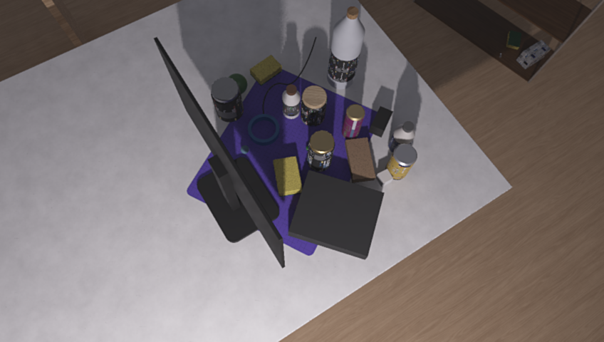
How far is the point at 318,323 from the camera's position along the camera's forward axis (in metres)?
1.85

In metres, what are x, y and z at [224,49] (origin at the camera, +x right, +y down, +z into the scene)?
(-0.258, -0.402, 1.470)

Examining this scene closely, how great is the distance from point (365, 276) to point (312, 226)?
0.20 metres

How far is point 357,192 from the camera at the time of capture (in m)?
1.25

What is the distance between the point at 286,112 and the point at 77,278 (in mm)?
744

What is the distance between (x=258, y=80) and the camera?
4.597 ft

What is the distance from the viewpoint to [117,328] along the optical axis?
1151 mm

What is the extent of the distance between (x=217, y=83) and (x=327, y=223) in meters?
0.51

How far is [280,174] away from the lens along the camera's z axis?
127.9 cm

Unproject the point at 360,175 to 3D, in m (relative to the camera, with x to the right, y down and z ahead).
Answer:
(0.169, 0.013, 1.289)

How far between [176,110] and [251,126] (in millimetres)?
247

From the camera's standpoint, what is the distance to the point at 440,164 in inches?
52.71

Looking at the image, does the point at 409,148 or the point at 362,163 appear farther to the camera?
the point at 362,163

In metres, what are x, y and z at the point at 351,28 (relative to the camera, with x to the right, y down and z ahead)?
(0.132, -0.380, 1.180)

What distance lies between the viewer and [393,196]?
4.263 ft

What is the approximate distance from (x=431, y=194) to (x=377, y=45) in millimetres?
540

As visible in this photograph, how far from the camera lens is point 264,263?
1221mm

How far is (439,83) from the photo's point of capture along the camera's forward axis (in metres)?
2.29

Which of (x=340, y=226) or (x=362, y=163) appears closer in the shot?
(x=340, y=226)

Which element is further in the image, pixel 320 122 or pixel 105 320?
pixel 320 122

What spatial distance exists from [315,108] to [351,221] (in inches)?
13.25
